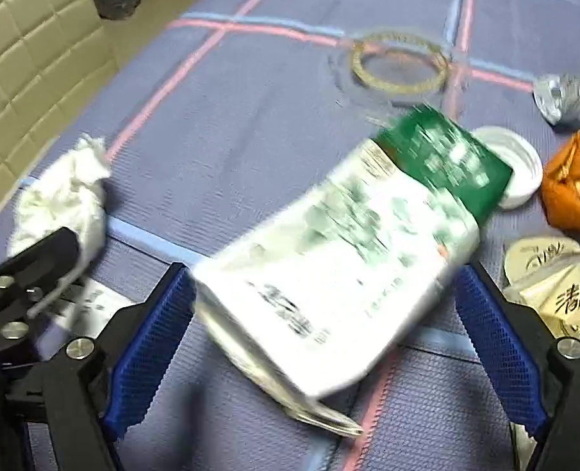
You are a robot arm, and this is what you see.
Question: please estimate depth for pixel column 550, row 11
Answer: approx. 24.3 centimeters

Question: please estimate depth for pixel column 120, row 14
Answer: approx. 177.0 centimeters

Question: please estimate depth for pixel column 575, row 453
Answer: approx. 4.6 centimeters

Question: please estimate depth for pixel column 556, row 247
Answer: approx. 13.7 centimeters

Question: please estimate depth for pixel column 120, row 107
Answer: approx. 21.6 centimeters

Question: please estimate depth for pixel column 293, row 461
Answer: approx. 11.9 centimeters

